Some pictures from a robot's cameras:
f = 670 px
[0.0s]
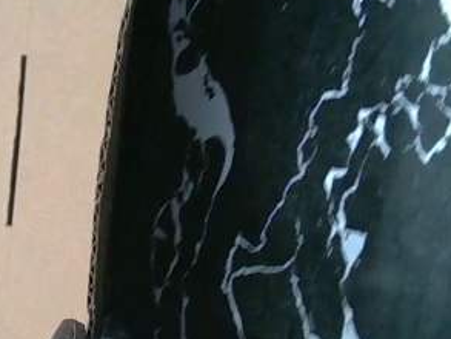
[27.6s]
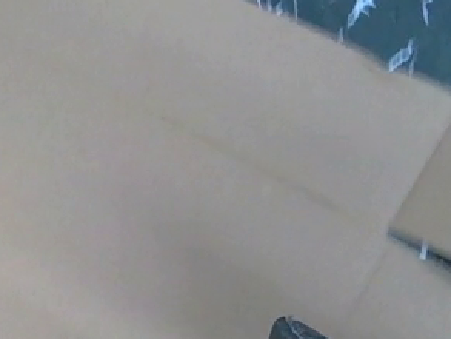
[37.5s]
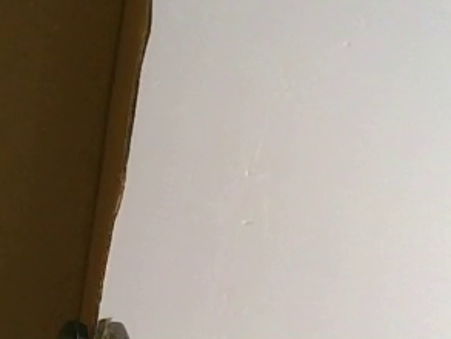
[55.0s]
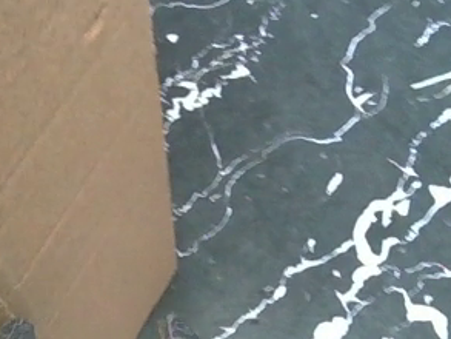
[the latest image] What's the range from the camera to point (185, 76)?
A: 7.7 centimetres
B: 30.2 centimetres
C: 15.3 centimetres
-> B: 30.2 centimetres
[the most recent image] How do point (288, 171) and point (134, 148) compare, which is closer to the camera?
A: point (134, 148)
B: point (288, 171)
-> A: point (134, 148)
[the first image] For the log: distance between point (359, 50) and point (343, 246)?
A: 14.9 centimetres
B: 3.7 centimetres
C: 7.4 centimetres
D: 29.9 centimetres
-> B: 3.7 centimetres
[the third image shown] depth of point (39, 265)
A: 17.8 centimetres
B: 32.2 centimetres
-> A: 17.8 centimetres
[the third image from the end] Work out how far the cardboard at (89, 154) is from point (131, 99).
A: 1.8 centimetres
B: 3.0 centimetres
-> B: 3.0 centimetres
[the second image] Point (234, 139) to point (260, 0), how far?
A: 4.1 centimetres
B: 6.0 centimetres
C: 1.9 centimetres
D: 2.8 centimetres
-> B: 6.0 centimetres
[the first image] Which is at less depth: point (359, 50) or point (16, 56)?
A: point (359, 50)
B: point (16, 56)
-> A: point (359, 50)
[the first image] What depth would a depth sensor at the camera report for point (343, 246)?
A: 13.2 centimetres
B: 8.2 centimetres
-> A: 13.2 centimetres
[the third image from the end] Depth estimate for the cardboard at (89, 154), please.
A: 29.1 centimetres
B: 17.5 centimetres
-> A: 29.1 centimetres
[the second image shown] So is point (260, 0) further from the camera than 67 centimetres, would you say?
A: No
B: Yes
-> A: No
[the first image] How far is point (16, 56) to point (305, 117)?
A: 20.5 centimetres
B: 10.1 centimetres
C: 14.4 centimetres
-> C: 14.4 centimetres
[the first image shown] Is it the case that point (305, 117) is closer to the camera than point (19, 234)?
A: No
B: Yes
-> B: Yes
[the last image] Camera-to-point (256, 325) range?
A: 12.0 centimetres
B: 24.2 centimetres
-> B: 24.2 centimetres
